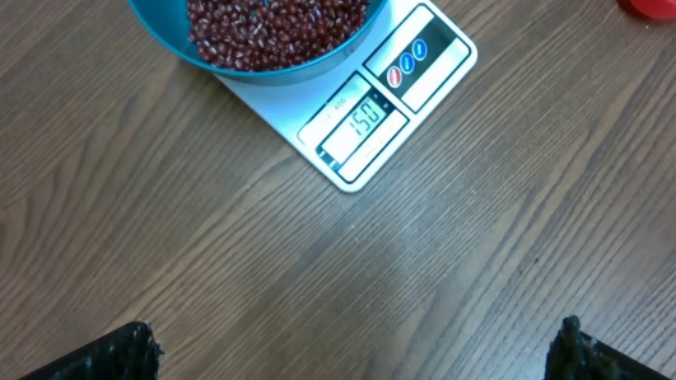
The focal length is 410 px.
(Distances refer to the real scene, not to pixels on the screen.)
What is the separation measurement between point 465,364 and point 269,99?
0.819 ft

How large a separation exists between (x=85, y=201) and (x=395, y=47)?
0.893ft

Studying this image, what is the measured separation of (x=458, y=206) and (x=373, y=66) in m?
0.13

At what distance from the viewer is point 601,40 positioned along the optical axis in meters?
0.33

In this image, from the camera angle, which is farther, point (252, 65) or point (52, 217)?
point (52, 217)

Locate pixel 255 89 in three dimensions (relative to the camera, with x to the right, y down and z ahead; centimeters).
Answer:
(-6.2, -7.6, 31.7)

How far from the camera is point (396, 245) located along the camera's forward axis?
0.32 m

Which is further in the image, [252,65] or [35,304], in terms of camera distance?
[35,304]

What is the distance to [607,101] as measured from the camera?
0.32m

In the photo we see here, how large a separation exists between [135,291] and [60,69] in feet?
0.64

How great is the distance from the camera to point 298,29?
281 millimetres

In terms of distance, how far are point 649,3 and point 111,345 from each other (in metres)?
0.40

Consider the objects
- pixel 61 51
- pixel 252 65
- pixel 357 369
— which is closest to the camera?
pixel 252 65

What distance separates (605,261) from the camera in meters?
0.31

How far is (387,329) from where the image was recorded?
0.31 m

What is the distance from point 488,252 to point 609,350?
24.8 centimetres

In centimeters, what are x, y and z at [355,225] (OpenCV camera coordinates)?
(1.4, 2.8, 32.2)

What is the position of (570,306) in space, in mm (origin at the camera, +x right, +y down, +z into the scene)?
(179, 90, 305)

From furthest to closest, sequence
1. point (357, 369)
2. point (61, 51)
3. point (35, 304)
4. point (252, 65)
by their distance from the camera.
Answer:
point (61, 51), point (35, 304), point (357, 369), point (252, 65)

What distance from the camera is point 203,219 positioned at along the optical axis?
330 mm

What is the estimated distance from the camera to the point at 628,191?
12.25 inches

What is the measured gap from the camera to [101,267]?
331 mm
